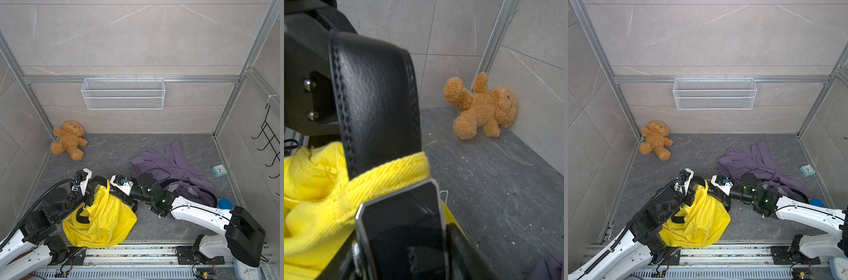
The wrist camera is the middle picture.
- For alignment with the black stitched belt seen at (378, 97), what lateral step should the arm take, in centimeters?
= left: 1.3
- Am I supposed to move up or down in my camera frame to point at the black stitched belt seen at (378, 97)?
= up
